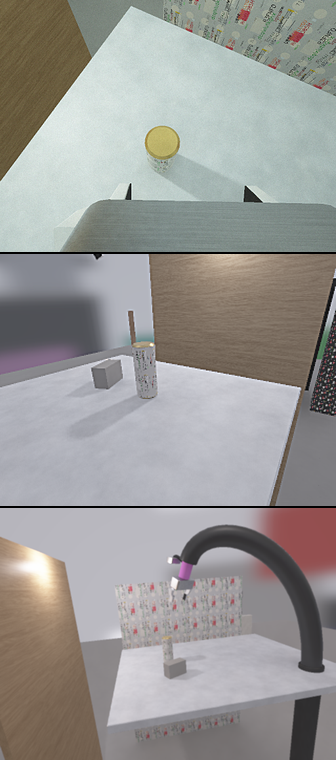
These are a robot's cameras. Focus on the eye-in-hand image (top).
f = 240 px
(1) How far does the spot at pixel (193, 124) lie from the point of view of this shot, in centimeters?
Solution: I'd estimate 50.6 cm.
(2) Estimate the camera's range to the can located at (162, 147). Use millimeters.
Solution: 347 mm from the camera.
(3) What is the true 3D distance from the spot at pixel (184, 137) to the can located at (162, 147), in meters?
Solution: Around 0.154 m, point to point.
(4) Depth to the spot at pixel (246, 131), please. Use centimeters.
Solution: Somewhere near 50.6 cm.
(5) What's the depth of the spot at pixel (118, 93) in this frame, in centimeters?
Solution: Roughly 52.2 cm from the viewpoint.
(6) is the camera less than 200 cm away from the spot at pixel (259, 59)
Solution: Yep.
